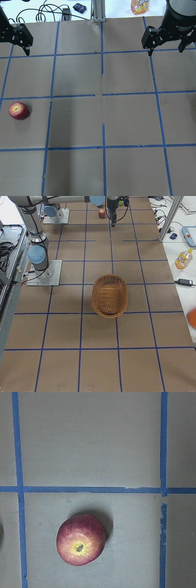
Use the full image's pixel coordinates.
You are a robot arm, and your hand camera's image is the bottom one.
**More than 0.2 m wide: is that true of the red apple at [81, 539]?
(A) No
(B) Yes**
A

